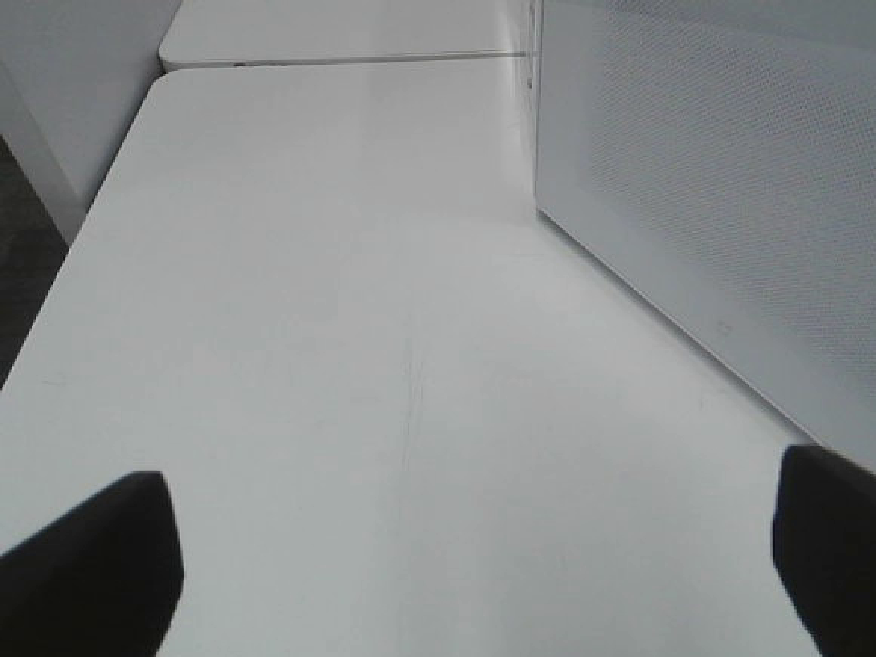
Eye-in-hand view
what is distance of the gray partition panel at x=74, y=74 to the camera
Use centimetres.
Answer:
56.4 cm
